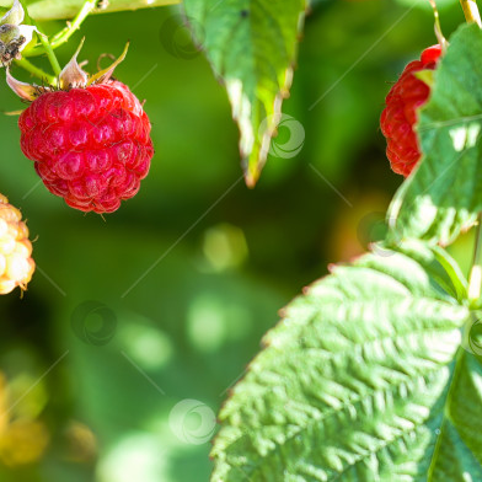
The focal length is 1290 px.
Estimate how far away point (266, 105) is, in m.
0.174
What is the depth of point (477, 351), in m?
0.206
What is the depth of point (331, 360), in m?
0.200
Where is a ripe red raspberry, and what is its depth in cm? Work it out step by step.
Position in the image: (87, 143)
Opposite edges: (47, 89), (130, 197)
Apparent size = √((130 - 47)² + (197 - 89)²) = 136 px
Real size ≈ 2.3 cm
Depth = focal length × real size / apparent size = 1290 × 2.3 / 136 = 21.8 cm
